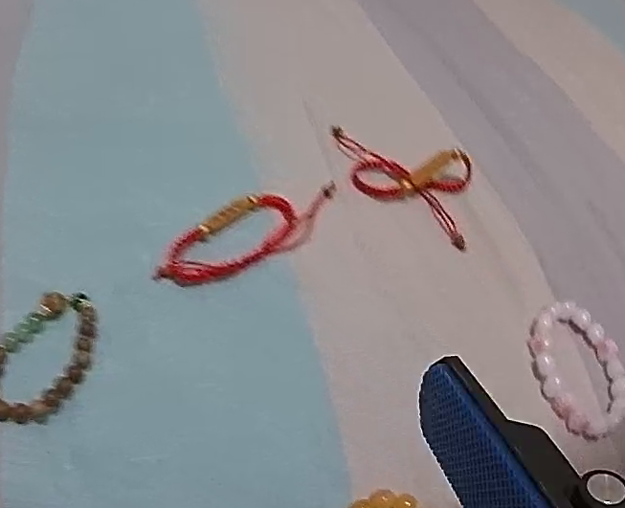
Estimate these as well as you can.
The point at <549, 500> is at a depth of 75 millimeters.
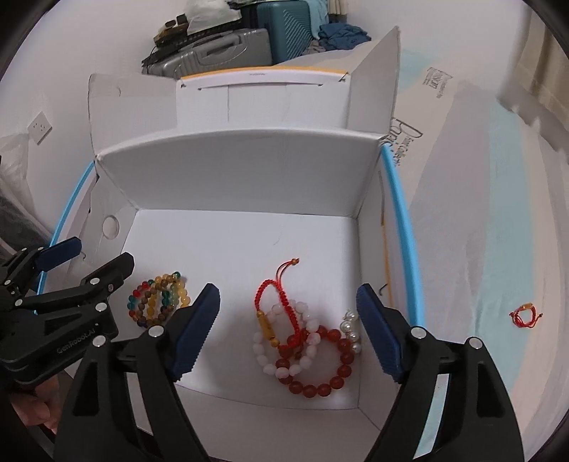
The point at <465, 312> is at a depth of 195 millimeters.
